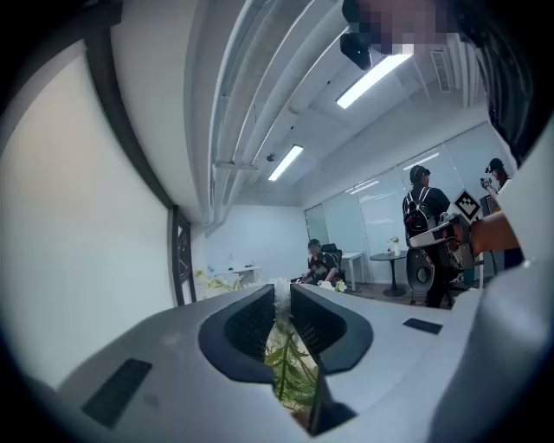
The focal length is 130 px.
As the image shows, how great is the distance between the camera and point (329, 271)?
6.525ft

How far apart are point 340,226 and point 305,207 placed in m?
1.42

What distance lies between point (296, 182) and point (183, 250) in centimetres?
403.1

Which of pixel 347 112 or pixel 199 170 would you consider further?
pixel 347 112

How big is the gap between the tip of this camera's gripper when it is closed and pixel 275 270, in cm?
363.1

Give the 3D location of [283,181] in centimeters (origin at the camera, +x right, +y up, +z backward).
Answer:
(15.0, 131.0, -421.5)

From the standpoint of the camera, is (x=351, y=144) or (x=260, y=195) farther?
(x=260, y=195)

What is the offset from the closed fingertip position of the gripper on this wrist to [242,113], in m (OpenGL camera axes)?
(-0.230, 0.713, -0.547)

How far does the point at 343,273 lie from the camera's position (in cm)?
204.7

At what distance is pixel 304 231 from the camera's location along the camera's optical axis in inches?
166.83

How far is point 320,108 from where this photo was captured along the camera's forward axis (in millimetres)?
1805

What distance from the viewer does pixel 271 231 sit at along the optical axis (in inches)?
147.57

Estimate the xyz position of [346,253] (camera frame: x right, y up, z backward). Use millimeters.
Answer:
(1708, -818, -3039)

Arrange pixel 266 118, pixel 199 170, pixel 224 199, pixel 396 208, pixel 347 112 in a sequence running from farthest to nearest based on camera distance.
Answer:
1. pixel 224 199
2. pixel 396 208
3. pixel 347 112
4. pixel 199 170
5. pixel 266 118

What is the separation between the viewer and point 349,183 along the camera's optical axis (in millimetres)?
2939

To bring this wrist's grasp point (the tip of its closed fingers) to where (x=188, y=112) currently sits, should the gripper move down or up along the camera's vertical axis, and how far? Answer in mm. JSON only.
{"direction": "up", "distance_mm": 593}

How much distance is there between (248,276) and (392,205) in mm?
3632

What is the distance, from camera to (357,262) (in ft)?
9.14

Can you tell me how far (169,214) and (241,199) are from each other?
2.48 metres

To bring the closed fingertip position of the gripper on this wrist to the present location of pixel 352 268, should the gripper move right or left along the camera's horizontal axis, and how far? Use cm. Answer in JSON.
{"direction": "right", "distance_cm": 153.9}

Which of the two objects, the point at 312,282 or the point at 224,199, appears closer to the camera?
the point at 312,282

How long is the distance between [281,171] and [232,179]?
5.017 ft

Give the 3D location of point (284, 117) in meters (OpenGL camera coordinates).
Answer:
(0.088, 1.693, -1.805)

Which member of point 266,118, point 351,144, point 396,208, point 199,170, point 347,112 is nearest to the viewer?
point 266,118

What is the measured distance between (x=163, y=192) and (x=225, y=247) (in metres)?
2.37

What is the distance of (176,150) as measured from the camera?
578mm

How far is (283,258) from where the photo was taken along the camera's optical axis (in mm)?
3678
